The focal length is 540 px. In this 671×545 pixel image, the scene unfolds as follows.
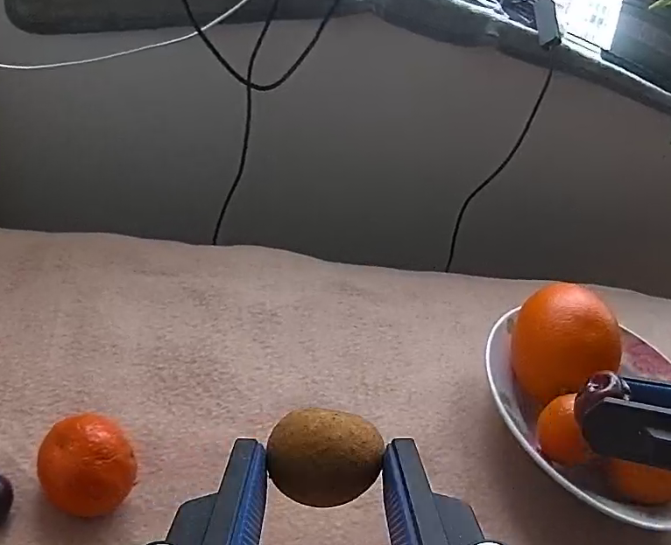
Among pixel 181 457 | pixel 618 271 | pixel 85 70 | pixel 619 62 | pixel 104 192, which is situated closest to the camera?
pixel 181 457

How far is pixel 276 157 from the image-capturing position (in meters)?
0.468

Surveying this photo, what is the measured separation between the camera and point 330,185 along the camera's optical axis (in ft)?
1.623

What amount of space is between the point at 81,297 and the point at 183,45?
0.233 meters

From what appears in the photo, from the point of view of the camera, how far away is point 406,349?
31.9cm

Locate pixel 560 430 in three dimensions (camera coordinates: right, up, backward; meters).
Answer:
(0.107, -0.073, -0.231)

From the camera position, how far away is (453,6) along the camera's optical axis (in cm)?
43.4

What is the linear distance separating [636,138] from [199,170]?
1.575 feet

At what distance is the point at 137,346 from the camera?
0.264m

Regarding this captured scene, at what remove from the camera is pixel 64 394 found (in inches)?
8.90

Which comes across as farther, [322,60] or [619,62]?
[619,62]

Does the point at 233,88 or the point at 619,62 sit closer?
the point at 233,88

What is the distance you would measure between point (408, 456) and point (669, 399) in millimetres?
113

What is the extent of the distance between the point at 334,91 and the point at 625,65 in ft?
1.338

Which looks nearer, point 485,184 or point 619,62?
point 485,184

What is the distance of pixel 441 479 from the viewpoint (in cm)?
24.2

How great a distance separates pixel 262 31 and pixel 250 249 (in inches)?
7.40

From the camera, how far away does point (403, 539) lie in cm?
8.8

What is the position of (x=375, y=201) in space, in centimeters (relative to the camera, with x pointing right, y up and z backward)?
(3.8, 6.8, -51.4)

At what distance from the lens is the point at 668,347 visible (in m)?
0.411

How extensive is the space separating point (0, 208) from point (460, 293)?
0.422 metres

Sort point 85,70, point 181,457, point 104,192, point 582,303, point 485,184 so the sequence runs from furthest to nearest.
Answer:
point 485,184 → point 104,192 → point 85,70 → point 582,303 → point 181,457

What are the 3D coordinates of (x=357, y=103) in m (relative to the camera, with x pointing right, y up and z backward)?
(0.020, 0.149, -0.458)
